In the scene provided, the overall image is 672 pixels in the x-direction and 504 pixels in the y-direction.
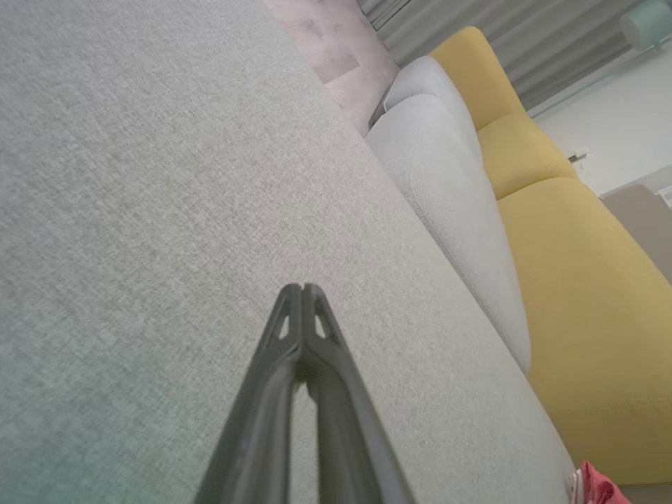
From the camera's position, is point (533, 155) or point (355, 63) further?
point (355, 63)

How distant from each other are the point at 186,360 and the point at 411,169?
2.078ft

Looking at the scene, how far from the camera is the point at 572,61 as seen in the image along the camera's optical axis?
3.043 meters

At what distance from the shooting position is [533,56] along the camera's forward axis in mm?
3078

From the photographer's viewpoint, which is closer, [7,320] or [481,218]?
[7,320]

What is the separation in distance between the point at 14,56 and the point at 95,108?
0.032m

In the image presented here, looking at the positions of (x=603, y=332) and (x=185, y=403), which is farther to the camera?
(x=603, y=332)

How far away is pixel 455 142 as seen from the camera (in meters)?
1.063

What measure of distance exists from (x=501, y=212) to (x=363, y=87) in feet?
3.465

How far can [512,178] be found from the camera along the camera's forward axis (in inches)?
66.71

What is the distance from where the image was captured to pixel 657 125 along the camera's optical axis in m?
1.911

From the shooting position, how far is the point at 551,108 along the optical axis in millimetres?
2988

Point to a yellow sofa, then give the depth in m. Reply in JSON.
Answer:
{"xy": [586, 294], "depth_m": 0.940}

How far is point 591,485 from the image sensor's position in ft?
1.355

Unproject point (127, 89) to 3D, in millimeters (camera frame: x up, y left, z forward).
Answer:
(76, 97, 150)

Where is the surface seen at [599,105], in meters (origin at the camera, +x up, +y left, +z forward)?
(1.011, -1.813, 2.517)

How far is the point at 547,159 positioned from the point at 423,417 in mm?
1766

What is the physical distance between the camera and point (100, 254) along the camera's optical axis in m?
0.114
